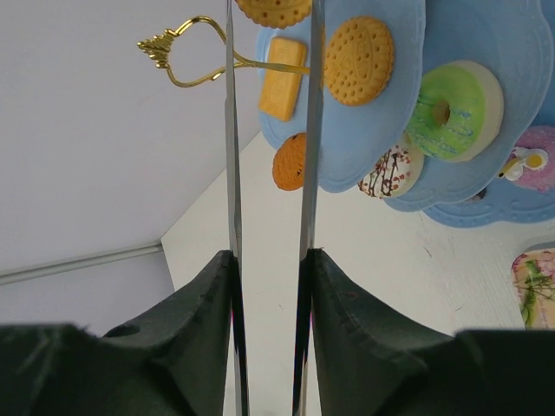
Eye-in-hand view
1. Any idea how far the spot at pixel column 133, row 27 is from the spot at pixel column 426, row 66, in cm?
Approximately 27.7 cm.
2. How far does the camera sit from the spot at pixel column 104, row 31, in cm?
Approximately 36.0 cm.
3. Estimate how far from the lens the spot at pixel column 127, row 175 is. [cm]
Approximately 64.3 cm.
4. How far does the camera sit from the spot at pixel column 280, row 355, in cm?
Approximately 69.1 cm.
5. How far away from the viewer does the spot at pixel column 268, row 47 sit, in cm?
Approximately 28.2 cm.
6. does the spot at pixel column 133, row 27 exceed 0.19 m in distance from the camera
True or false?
True.
